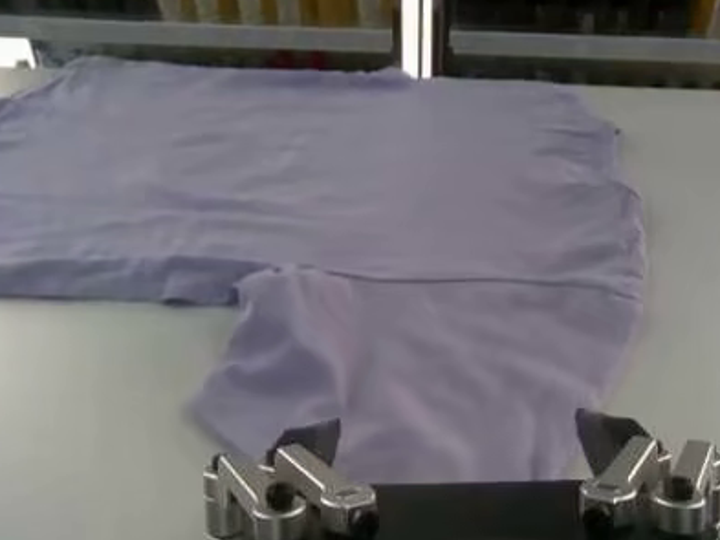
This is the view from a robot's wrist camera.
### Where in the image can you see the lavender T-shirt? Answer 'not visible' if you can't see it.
<403, 229>

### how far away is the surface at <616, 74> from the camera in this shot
127.2 centimetres

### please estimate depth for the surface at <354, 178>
45.6 centimetres

